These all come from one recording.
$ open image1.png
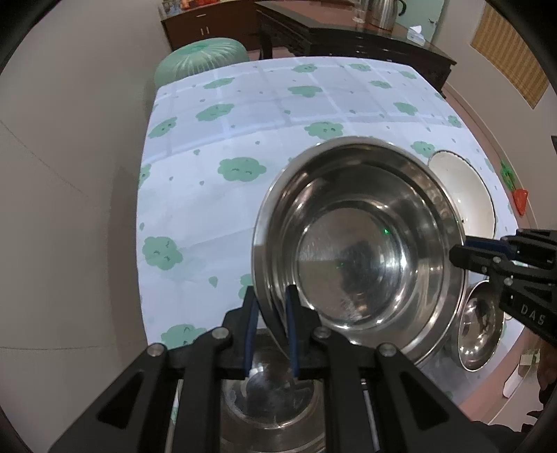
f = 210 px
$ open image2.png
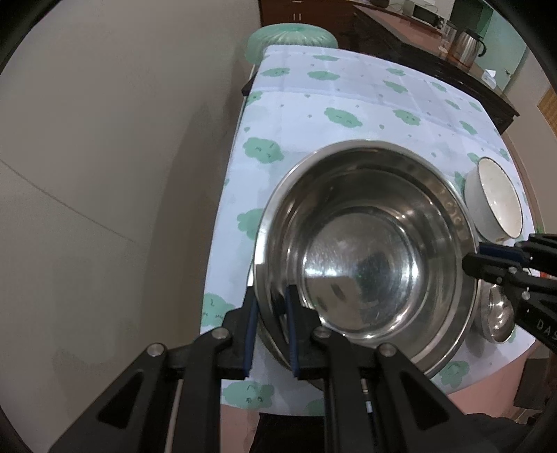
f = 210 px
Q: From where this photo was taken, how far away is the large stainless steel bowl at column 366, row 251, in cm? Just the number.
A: 17
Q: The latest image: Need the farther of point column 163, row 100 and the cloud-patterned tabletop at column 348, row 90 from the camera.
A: point column 163, row 100
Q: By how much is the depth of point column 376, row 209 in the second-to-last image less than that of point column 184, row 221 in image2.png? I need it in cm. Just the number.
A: 49
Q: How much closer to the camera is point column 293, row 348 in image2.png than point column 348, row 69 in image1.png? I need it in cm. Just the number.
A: 31
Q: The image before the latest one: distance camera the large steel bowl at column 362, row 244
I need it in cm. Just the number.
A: 17
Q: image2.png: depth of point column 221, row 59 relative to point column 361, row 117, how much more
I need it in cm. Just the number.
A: 43
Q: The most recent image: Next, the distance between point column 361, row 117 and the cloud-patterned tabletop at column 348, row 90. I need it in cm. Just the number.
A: 9
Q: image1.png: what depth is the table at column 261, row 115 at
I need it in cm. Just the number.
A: 33
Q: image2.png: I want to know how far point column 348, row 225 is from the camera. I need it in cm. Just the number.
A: 17
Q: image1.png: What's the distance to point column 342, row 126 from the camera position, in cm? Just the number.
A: 32
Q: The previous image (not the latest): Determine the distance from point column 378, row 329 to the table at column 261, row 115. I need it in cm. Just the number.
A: 36
